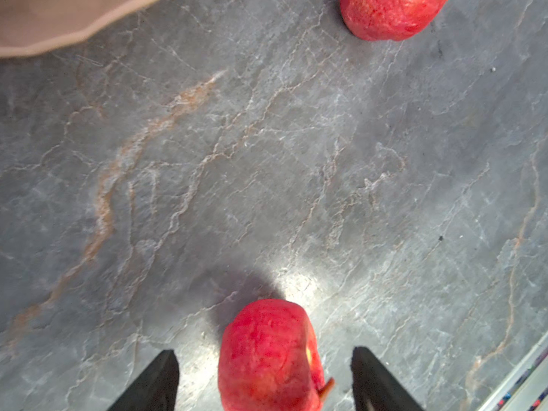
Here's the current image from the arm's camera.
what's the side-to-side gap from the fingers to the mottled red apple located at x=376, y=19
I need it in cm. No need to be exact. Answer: Approximately 7 cm to the right.
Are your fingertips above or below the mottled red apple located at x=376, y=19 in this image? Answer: The fingertips appear below the mottled red apple located at x=376, y=19 in the image.
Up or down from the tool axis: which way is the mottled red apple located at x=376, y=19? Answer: Move the gripper up.
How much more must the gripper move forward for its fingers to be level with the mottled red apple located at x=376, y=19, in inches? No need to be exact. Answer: Around 4 in to go.
